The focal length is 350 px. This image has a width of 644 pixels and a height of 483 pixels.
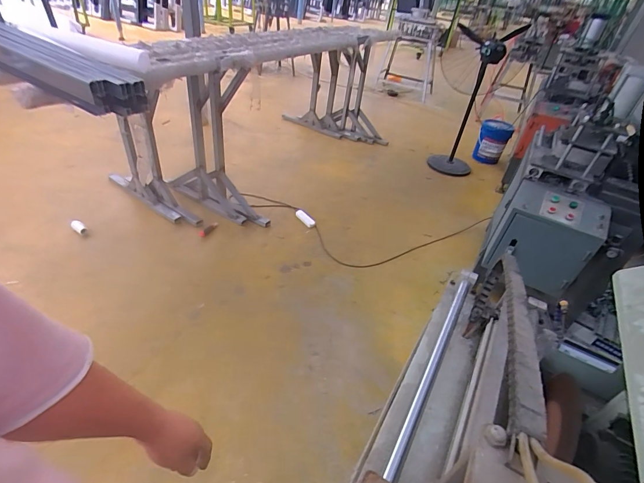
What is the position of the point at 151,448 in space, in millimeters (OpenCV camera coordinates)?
(-239, 291, 491)

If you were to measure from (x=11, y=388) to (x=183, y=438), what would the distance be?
0.26 meters

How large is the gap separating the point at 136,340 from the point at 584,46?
300.7 cm

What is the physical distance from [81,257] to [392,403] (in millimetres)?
2015

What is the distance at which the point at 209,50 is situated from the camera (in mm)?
1953

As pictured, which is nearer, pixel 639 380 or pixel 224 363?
pixel 639 380

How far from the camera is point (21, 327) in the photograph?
1.062 feet

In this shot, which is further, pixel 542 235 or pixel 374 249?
pixel 374 249

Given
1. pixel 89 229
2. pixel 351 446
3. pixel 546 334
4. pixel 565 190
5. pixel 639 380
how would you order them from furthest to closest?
pixel 89 229 > pixel 565 190 > pixel 351 446 > pixel 546 334 > pixel 639 380

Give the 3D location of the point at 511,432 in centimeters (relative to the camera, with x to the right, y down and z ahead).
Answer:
(19.1, 19.2, 35.2)

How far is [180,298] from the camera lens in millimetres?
1828

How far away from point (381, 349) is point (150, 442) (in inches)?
52.44

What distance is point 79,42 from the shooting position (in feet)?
5.33

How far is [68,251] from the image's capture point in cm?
207.7

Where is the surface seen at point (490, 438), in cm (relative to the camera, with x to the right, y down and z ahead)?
(16.9, 19.7, 35.1)

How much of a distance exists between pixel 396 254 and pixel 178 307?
1340 mm

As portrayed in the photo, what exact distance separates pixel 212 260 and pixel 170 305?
41.1cm

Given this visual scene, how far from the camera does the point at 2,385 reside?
306mm

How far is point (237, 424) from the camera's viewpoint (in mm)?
1356

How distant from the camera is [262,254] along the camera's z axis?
2.18 m

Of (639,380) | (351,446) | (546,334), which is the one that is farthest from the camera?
(351,446)

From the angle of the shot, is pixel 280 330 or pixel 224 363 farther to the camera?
pixel 280 330

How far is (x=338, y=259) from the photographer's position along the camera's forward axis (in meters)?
2.21
